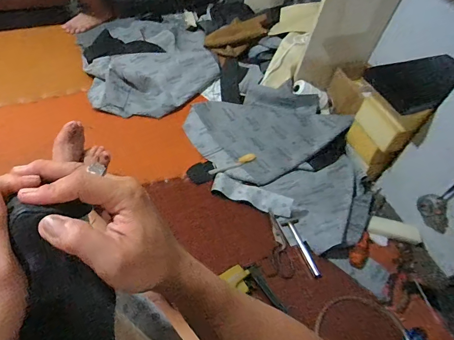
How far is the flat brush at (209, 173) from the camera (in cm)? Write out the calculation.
Edges: (186, 178), (255, 155)
Real size parallel to the image plane: about 23.7 cm
Size in the image = sqrt((255 - 186)^2 + (178 - 155)^2) = 73 px
Focal length: about 350 px
Depth = focal length * real size / size in the image = 350 * 23.7 / 73 = 113.6 cm
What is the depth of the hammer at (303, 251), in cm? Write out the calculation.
Edges: (285, 220), (321, 276)
Real size parallel to the image plane: about 18.7 cm
Size in the image = sqrt((321 - 285)^2 + (276 - 220)^2) = 67 px
Depth = focal length * real size / size in the image = 350 * 18.7 / 67 = 97.7 cm
